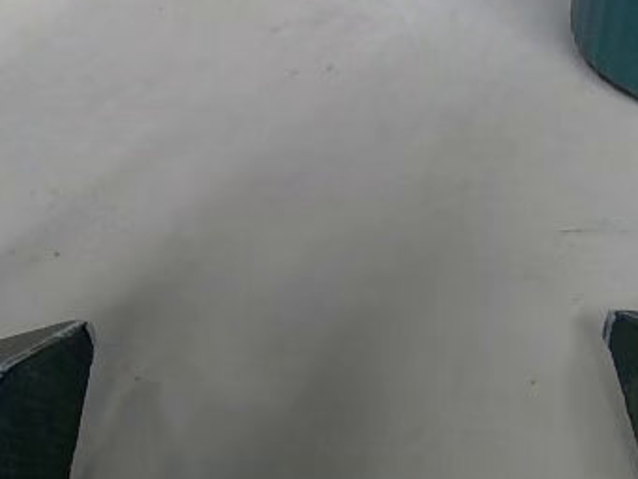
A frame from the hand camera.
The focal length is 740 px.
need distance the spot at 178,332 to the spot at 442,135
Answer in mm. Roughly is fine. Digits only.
65
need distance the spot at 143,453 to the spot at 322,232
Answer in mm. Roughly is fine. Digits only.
49
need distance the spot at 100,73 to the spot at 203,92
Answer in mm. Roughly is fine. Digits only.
29
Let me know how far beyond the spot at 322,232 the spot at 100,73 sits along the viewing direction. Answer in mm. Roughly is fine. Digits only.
46
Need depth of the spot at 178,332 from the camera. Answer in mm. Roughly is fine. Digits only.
116
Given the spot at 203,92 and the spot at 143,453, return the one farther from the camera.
spot at 203,92
